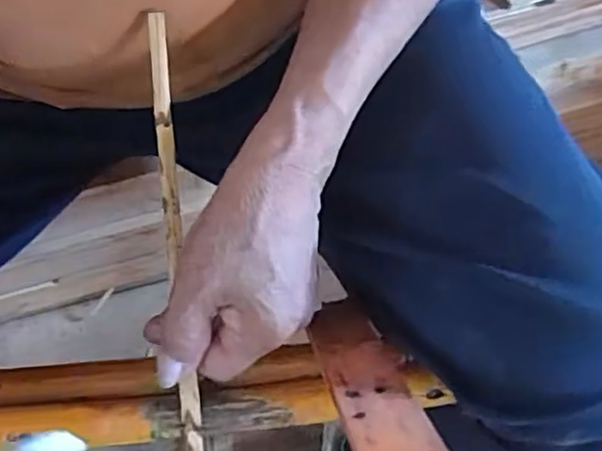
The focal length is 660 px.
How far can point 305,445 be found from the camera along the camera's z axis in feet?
2.317

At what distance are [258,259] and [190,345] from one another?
2.15 inches

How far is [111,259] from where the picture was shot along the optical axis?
0.674m

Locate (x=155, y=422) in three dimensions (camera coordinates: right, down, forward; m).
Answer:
(-0.071, 0.097, 0.321)

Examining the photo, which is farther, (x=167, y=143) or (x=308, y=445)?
(x=308, y=445)

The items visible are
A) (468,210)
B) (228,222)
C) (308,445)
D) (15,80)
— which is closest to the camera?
(228,222)

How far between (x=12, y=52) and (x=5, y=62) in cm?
1.4

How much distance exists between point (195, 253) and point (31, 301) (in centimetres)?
47.9

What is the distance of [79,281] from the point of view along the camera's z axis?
0.696 m

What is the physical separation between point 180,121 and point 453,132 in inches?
8.54

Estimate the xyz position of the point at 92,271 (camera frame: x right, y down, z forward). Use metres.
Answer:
(-0.221, 0.048, 0.683)

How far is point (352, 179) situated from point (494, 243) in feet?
0.280

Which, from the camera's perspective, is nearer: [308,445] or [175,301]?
[175,301]

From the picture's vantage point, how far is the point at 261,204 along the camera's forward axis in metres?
0.301

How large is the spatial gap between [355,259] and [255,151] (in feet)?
0.324

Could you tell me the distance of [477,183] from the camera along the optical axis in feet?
1.098

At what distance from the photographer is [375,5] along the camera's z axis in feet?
1.033

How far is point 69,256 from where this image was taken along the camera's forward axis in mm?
639

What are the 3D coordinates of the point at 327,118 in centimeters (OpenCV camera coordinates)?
(1.2, -5.0, 31.3)

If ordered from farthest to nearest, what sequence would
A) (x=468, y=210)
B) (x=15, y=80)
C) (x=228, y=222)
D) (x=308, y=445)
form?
(x=308, y=445) > (x=15, y=80) > (x=468, y=210) > (x=228, y=222)

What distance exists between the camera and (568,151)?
331 mm

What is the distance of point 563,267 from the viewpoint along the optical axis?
0.984ft
